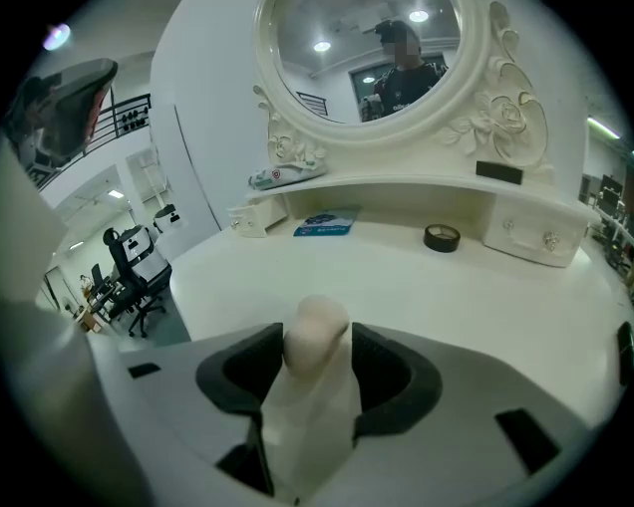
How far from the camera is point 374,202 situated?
31.9 centimetres

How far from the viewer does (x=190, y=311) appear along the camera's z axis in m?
0.189

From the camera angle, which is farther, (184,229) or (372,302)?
(184,229)

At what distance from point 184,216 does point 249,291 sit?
148.5cm

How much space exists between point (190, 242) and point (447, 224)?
1.741 m

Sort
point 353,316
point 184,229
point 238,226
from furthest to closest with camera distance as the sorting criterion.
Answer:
point 184,229
point 238,226
point 353,316

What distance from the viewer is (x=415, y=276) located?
0.495 feet

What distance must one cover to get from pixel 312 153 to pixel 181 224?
4.722ft

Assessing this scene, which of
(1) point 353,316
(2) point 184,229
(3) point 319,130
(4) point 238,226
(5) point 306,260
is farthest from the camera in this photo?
(2) point 184,229

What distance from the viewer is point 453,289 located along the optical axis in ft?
0.400

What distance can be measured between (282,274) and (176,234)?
4.987 ft

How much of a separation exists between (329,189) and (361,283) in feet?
0.919

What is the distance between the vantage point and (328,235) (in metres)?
0.271

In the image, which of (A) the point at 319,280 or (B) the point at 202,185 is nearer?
(A) the point at 319,280

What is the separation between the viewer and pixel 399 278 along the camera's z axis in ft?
0.511

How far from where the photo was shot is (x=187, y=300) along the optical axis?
0.212 metres

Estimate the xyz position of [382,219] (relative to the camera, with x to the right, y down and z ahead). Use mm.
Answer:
(127, -66, 275)

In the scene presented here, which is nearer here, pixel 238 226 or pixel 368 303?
pixel 368 303

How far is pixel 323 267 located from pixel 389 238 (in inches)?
4.46

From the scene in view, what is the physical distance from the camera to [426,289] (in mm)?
134

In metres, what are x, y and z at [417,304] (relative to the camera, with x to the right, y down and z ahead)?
(0.096, 0.049, 0.125)

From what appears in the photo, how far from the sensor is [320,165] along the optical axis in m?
0.324

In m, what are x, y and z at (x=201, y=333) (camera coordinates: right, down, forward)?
(-0.148, 0.104, 0.152)
